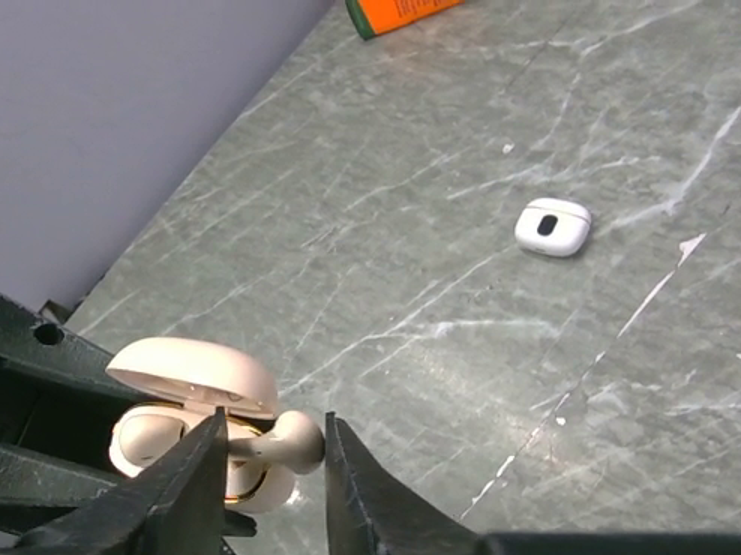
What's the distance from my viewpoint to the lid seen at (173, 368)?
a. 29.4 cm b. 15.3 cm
b
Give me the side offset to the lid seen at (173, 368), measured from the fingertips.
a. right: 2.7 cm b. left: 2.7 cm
b
